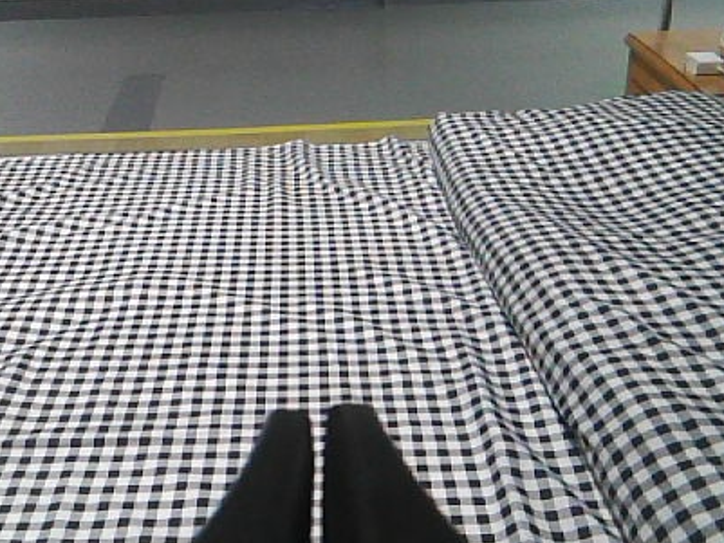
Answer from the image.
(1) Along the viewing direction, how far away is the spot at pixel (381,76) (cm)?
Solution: 347.0 cm
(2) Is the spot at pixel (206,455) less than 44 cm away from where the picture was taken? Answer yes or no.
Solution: No
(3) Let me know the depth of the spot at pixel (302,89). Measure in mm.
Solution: 3348 mm
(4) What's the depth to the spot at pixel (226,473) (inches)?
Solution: 30.2 in
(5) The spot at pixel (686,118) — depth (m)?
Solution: 1.288 m
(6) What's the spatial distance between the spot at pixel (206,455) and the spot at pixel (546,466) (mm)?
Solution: 293 mm
